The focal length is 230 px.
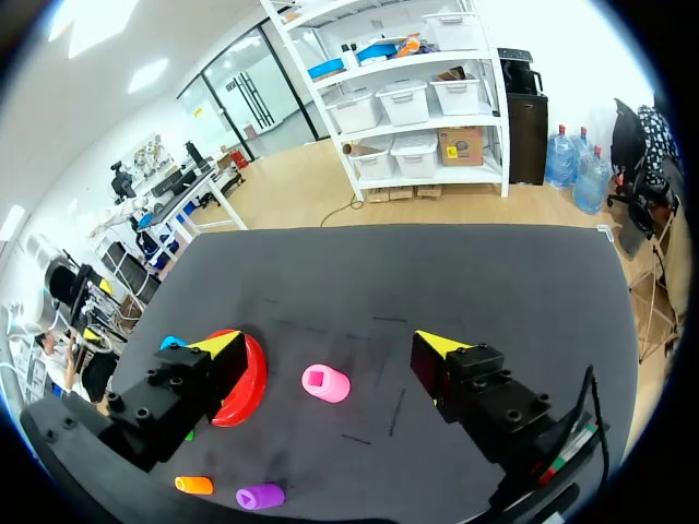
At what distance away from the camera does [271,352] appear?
324 mm

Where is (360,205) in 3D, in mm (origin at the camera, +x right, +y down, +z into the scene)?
(182, -371, 1703)

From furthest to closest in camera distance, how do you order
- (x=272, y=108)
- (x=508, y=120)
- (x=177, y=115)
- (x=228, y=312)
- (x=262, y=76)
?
1. (x=177, y=115)
2. (x=272, y=108)
3. (x=262, y=76)
4. (x=508, y=120)
5. (x=228, y=312)

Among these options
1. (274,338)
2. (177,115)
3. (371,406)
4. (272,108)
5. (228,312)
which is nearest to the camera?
(371,406)

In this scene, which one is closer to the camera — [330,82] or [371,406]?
[371,406]

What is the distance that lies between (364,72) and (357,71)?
0.039 meters

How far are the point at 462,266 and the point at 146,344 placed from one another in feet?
2.573

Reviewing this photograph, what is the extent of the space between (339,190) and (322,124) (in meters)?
1.898

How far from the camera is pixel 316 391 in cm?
20.9

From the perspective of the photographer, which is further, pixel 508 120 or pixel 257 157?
pixel 257 157

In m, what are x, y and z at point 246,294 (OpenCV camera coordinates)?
(-0.181, 0.078, 0.435)

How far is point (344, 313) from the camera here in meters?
0.326

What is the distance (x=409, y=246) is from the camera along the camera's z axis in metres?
0.362

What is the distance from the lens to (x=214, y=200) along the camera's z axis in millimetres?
3674

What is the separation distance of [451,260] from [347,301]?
167mm

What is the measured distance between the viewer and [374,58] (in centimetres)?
91.9

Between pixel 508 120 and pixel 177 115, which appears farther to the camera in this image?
pixel 177 115

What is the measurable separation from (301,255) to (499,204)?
4.501 feet

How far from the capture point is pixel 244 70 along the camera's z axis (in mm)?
2677

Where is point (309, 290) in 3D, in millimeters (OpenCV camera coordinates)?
(-45, 59, 380)

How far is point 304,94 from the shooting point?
2.868m

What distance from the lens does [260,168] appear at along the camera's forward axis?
3482 mm

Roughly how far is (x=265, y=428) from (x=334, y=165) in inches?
97.44
